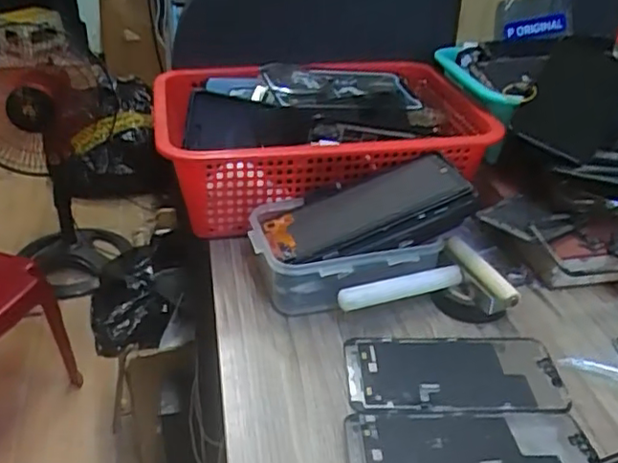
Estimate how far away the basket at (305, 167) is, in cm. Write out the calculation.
Endpoints: (158, 154), (505, 134)
Physical size ≈ 33.3 cm
Apparent size = √((505 − 158)² + (154 − 134)²) = 348 px
Focal length ≈ 630 px
Depth = focal length × physical size / apparent size = 630 × 33.3 / 348 = 60.3 cm
